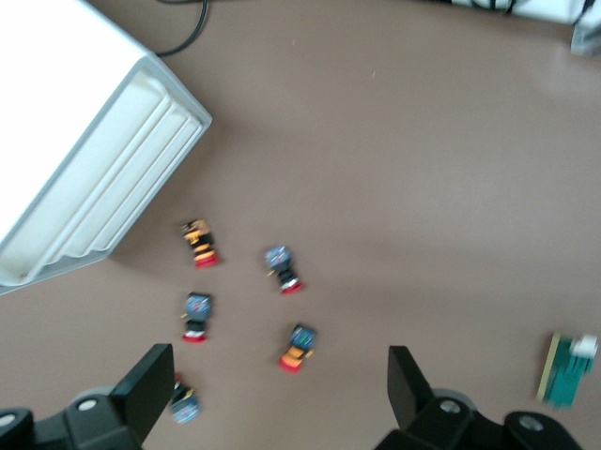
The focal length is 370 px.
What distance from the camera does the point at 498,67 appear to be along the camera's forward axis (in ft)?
1.99

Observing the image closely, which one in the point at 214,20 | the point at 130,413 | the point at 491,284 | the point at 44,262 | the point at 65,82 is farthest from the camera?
the point at 491,284

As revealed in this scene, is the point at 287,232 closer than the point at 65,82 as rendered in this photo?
No

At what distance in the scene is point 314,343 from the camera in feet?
2.07

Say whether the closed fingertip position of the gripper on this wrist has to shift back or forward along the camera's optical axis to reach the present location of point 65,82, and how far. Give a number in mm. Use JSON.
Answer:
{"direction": "forward", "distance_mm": 137}

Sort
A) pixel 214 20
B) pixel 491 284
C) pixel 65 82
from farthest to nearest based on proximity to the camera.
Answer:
1. pixel 491 284
2. pixel 214 20
3. pixel 65 82

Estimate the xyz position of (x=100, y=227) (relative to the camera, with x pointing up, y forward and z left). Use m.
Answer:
(0.002, 0.506, 0.283)

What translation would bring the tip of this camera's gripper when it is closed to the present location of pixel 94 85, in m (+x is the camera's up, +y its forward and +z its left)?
(0.182, 0.137, 0.164)

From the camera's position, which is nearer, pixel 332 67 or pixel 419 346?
pixel 332 67

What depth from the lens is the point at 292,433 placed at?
644mm

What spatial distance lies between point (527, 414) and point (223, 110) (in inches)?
22.84

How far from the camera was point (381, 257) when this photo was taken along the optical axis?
0.62 metres

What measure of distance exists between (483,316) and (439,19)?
20.22 inches

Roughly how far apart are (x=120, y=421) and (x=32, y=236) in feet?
1.08

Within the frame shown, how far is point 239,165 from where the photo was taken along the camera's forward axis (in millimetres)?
598

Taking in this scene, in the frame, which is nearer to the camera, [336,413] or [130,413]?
[130,413]

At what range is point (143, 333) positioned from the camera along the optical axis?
0.61m

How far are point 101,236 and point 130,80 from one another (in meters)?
0.30

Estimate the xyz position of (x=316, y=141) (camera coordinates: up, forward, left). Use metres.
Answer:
(0.145, 0.601, -0.022)

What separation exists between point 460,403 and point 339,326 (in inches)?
21.25

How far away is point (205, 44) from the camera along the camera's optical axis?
578 millimetres

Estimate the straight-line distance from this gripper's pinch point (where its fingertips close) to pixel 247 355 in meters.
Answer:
0.50

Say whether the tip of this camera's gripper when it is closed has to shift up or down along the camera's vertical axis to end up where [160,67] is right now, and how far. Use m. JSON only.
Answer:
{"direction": "up", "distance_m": 0.212}

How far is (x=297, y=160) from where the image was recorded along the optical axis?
0.60 metres

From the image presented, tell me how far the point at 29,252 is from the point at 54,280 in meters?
0.28

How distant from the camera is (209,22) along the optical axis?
1.888 feet

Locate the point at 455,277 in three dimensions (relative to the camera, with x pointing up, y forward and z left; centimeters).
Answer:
(-8.4, 63.5, -26.7)
